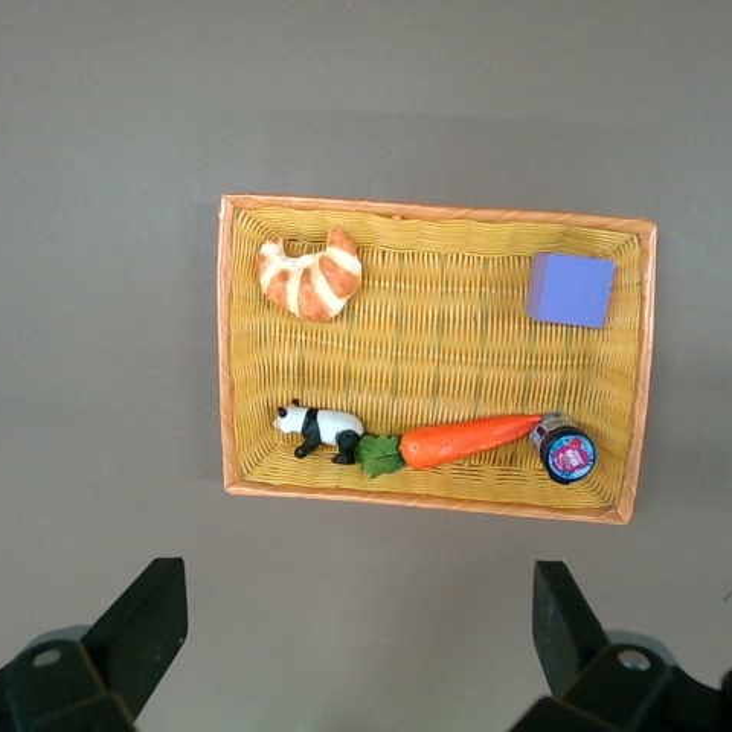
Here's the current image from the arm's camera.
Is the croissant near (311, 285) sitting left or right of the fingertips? left
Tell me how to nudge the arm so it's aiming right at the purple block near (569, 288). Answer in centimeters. 16.5 to the right, then 10.5 up
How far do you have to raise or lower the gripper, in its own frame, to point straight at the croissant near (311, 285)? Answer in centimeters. 10.9 up
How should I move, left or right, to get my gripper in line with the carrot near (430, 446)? right
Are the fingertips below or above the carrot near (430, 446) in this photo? below
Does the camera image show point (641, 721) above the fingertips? no
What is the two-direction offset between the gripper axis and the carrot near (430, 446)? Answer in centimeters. 4.3 to the right, then 4.8 down
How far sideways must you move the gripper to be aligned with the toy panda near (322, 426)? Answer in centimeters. 6.5 to the left
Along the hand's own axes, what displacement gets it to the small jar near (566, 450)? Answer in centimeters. 16.1 to the right, then 3.9 down, then 35.9 forward
